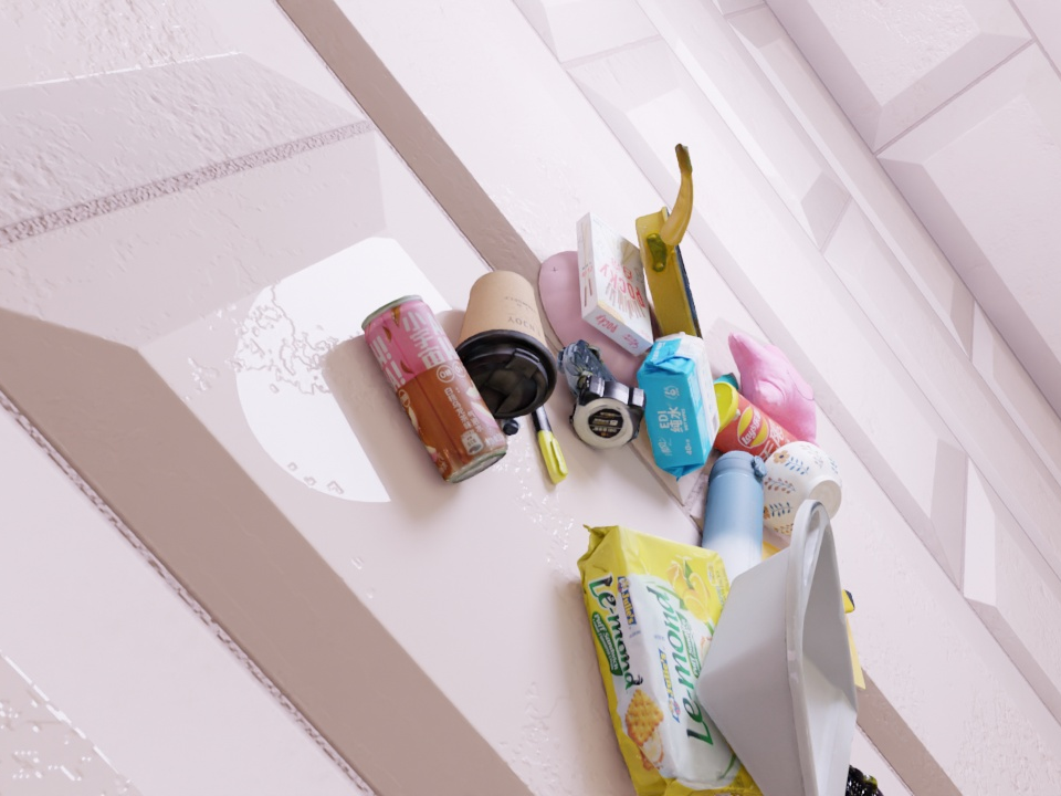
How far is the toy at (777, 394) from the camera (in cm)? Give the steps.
Edges: (727, 338), (816, 428)
True span: about 16.6 cm
Apparent span = sqrt((816 - 727)^2 + (428 - 338)^2) = 127 px
Focal length: about 1010 px
Depth = focal length * true span / apparent span = 1010 * 16.6 / 127 = 132.0 cm
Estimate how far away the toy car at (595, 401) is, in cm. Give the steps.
Edges: (592, 345), (592, 447)
True span: about 10.3 cm
Apparent span = 447 - 345 = 102 px
Depth = focal length * true span / apparent span = 1010 * 10.3 / 102 = 102.0 cm
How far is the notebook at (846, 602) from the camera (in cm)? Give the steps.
Edges: (762, 542), (866, 685)
True span: about 20.1 cm
Apparent span = sqrt((866 - 762)^2 + (685 - 542)^2) = 177 px
Depth = focal length * true span / apparent span = 1010 * 20.1 / 177 = 114.7 cm
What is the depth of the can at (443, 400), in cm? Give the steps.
Edges: (382, 305), (482, 472)
True span: about 15.5 cm
Apparent span = sqrt((482 - 382)^2 + (472 - 305)^2) = 195 px
Depth = focal length * true span / apparent span = 1010 * 15.5 / 195 = 80.3 cm
